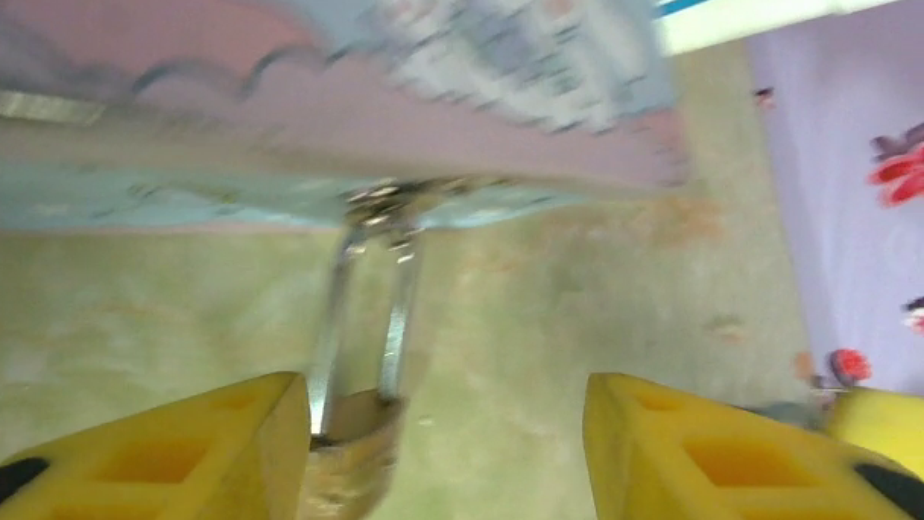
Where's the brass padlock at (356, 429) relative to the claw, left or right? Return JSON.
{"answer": "left"}

